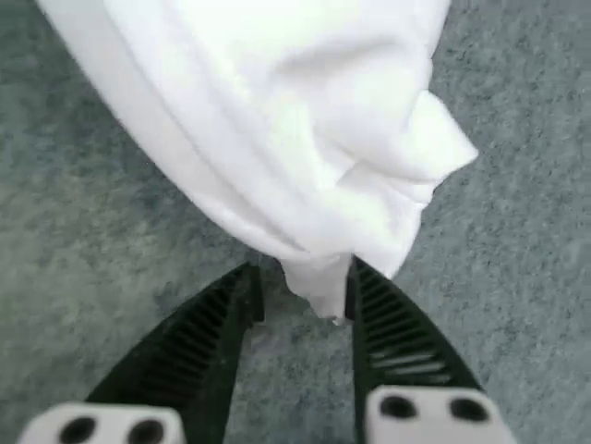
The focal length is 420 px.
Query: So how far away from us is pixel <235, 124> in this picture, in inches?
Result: 4.7 inches
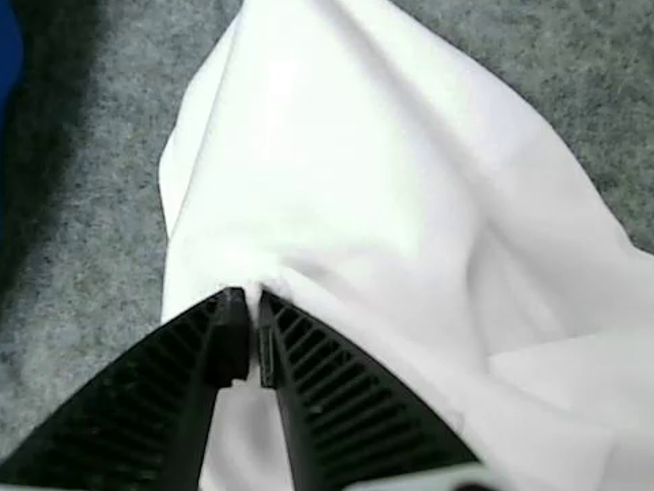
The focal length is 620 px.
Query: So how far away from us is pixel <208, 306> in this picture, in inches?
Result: 4.6 inches
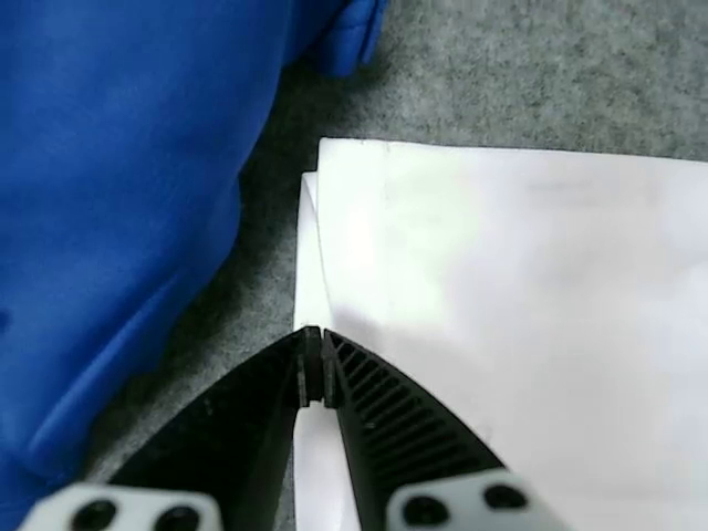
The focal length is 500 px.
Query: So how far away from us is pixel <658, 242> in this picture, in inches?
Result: 5.5 inches
